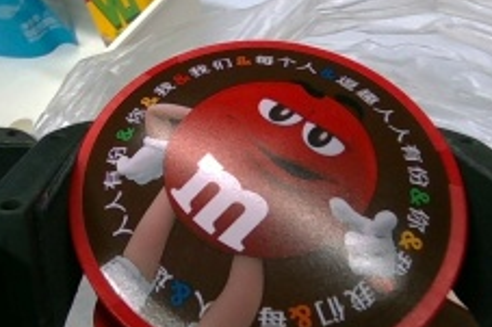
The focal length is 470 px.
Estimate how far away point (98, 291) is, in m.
0.072
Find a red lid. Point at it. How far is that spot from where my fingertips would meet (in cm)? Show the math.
Where the fingertips would meet: pixel (250, 164), depth ~ 11.2 cm
Red lid: pixel (269, 211), depth ~ 7.9 cm
Ahead = object depth - fingertip depth = 7.9 - 11.2 = -3.3 cm
Right of the fingertips ~ 0.1 cm
Down from the fingertips ~ 0.6 cm
Straight-line distance = sqrt(ahead**2 + right**2 + down**2) = sqrt((-3.3)**2 + 0.1**2 + 0.6**2) = 3.4 cm
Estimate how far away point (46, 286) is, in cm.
7.4
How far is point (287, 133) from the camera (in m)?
0.088
